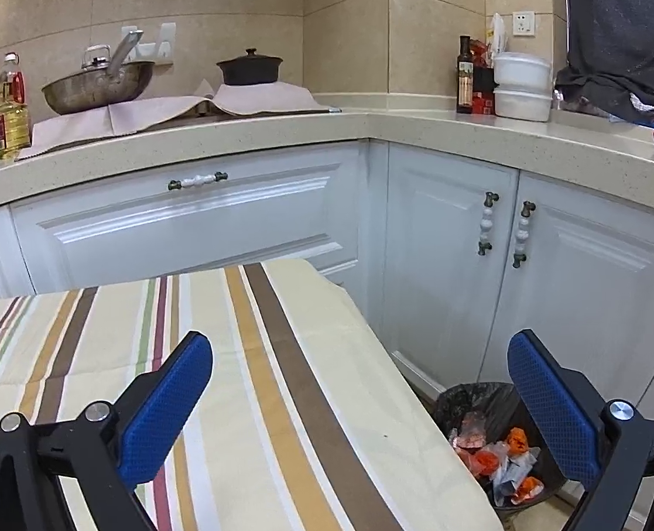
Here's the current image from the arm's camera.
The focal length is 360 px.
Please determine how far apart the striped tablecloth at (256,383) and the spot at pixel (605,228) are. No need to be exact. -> 51 cm
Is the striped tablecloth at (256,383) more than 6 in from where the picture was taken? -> yes
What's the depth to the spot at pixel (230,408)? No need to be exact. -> 31 cm
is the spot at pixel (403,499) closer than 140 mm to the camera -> no
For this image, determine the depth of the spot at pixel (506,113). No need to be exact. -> 86 cm
